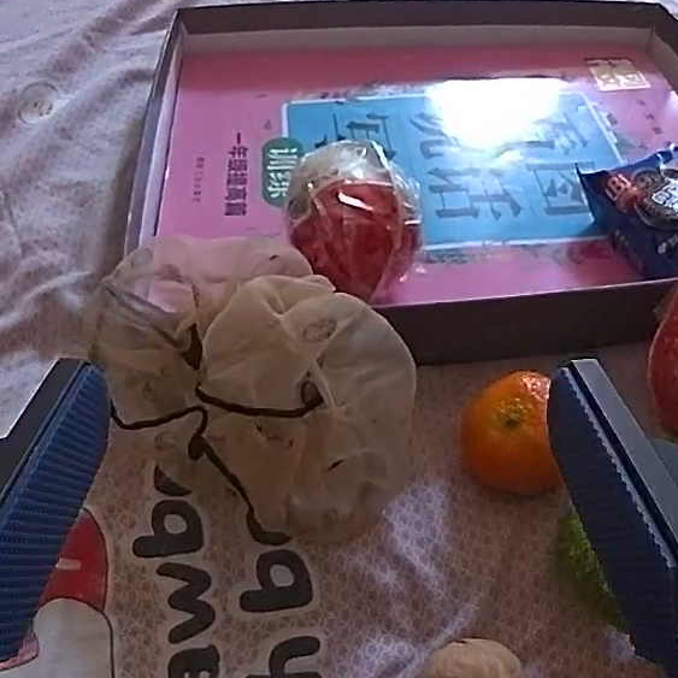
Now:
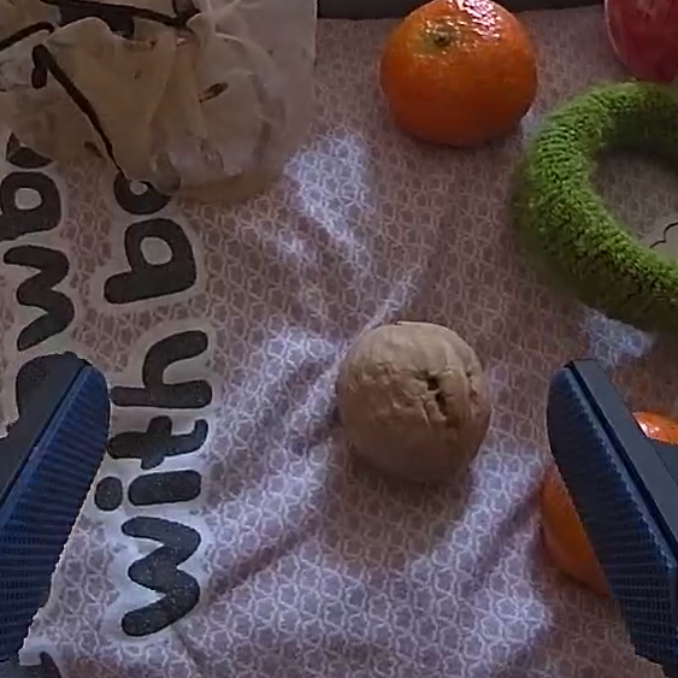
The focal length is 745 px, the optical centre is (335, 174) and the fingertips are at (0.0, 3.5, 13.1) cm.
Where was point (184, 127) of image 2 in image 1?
[307, 487]
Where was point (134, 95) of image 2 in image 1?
[273, 473]
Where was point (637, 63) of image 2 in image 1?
[670, 418]
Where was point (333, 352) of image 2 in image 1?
[414, 653]
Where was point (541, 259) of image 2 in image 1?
[575, 590]
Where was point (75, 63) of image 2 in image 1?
[226, 449]
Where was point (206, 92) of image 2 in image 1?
[327, 468]
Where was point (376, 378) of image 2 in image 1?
out of view
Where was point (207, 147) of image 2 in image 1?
[325, 502]
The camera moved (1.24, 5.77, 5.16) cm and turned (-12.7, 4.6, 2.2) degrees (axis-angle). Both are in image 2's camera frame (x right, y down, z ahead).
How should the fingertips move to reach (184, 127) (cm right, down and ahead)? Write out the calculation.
Match in image 1: (307, 487)
Lens distortion: too large to triangulate
Estimated depth ~ 16.5 cm
Right of the camera = (x - centre x) * depth / focal length = (184 - 335) * 16.5 / 745 = -3.3 cm
Down from the camera = (y - centre y) * depth / focal length = (127 - 174) * 16.5 / 745 = -1.0 cm
Offset = (right, down, depth) - fingertips = (-3.3, -1.0, 16.5) - (0.0, 3.5, 13.1) = (-3.3, -4.5, 3.4) cm
Is that point where the fingertips would close? no
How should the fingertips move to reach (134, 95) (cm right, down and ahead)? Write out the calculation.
Match in image 1: (273, 473)
Lens distortion: too large to triangulate
Estimated depth ~ 15.8 cm
Right of the camera = (x - centre x) * depth / focal length = (134 - 335) * 15.8 / 745 = -4.3 cm
Down from the camera = (y - centre y) * depth / focal length = (95 - 174) * 15.8 / 745 = -1.7 cm
Offset = (right, down, depth) - fingertips = (-4.3, -1.7, 15.8) - (0.0, 3.5, 13.1) = (-4.3, -5.2, 2.7) cm
Is that point where the fingertips would close? no
